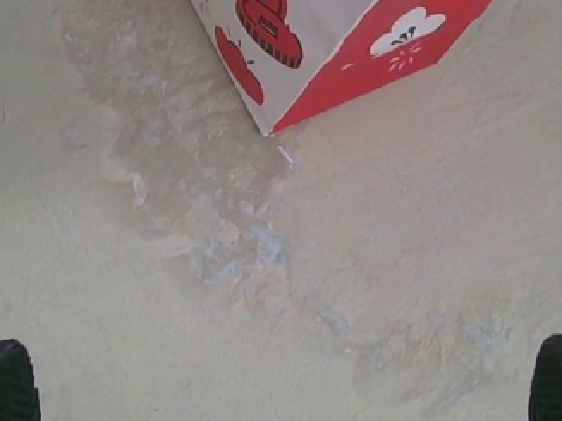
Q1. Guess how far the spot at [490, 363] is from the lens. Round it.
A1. 32 cm

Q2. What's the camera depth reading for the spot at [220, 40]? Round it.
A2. 30 cm

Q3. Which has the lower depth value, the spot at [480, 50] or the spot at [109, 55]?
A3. the spot at [109, 55]

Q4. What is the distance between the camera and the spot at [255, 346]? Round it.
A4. 29 cm

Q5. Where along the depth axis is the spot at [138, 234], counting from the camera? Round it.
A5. 29 cm

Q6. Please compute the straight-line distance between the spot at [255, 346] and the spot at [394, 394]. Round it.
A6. 7 cm

